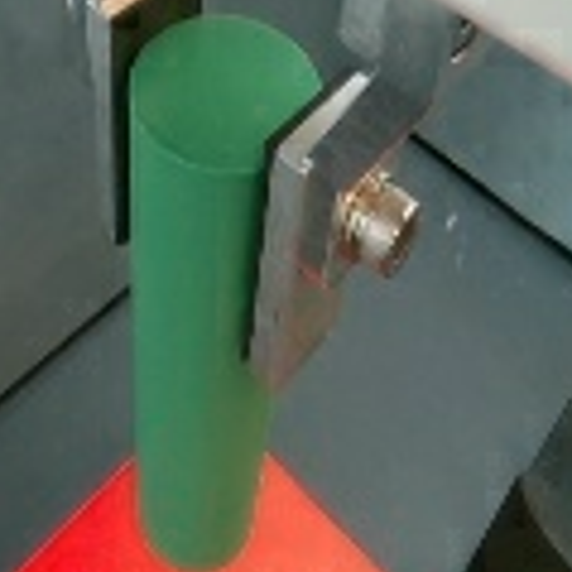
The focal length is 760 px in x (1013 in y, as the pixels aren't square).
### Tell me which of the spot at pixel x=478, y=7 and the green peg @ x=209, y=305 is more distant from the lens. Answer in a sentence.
I'd go with the green peg @ x=209, y=305.

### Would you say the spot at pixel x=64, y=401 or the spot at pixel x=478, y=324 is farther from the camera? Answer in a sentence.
It's the spot at pixel x=478, y=324.

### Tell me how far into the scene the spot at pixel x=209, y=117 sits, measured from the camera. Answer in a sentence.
Its depth is about 0.125 meters.

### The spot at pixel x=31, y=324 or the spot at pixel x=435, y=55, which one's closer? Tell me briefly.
The spot at pixel x=435, y=55, it seems.

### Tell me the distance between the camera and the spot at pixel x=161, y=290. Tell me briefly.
Close to 0.136 meters.

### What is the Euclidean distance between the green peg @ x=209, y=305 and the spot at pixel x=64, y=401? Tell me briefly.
Looks like 0.339 meters.

